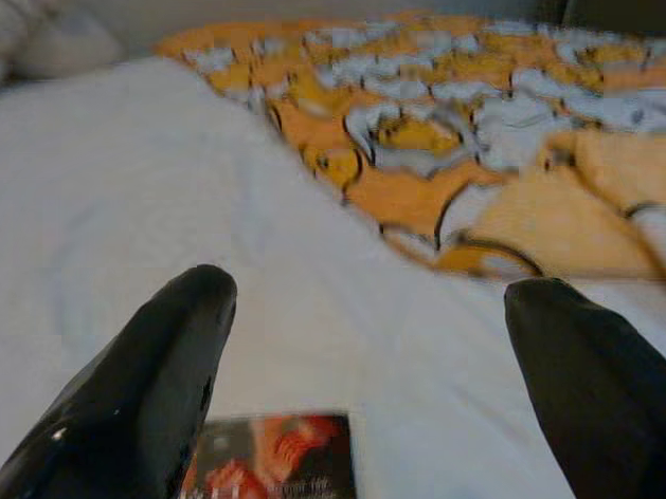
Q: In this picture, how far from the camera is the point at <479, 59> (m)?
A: Approximately 0.784 m.
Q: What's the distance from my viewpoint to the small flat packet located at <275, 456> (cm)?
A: Approximately 21.9 cm.
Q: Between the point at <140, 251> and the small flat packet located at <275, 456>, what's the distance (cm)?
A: Approximately 24.6 cm.
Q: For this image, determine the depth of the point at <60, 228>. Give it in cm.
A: Approximately 42.5 cm.
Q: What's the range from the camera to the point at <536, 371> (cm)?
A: Approximately 8.9 cm.
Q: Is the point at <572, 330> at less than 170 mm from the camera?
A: Yes.
